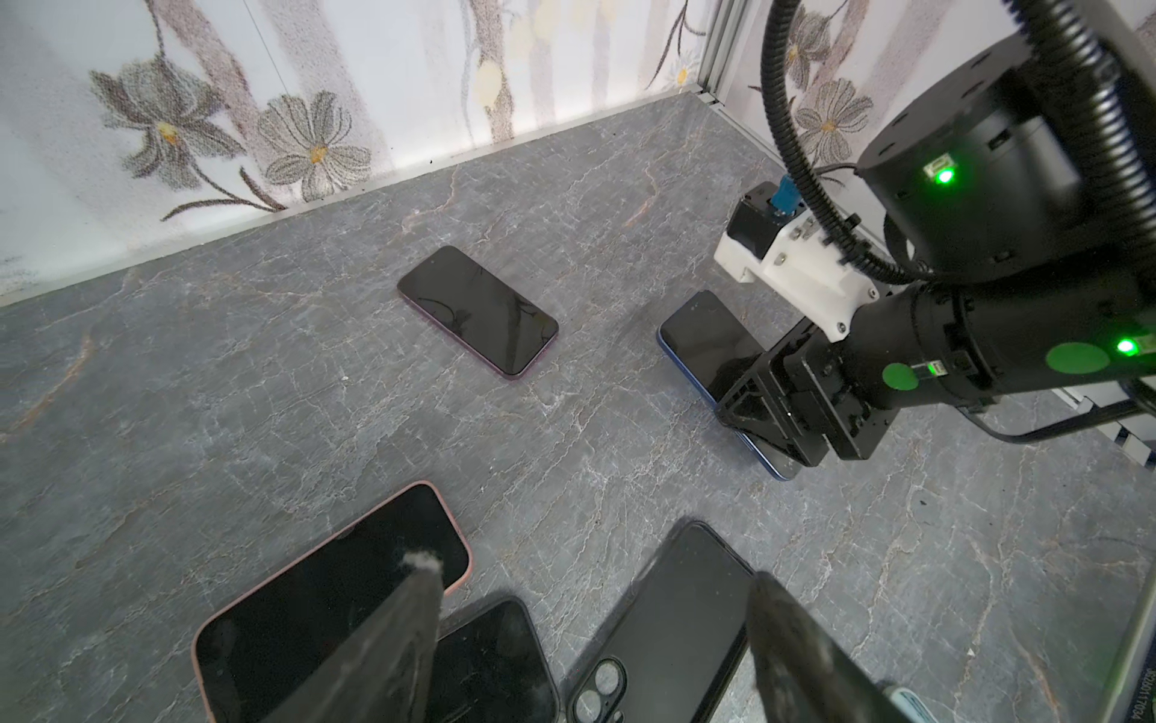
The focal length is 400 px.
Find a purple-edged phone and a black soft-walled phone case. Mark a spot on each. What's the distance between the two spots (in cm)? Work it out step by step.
Purple-edged phone: pixel (463, 297), depth ≈ 37.6 cm
Black soft-walled phone case: pixel (676, 643), depth ≈ 27.3 cm
Offset in the image plane ≈ 29.2 cm
Depth offset = 37.6 - 27.3 = 10.3 cm
Straight-line distance = √(offset in the image plane² + depth offset²) = √(29.2² + 10.3²) = 31.0 cm
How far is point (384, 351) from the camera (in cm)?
35.0
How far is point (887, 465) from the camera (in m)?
0.36
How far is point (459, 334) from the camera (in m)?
0.36
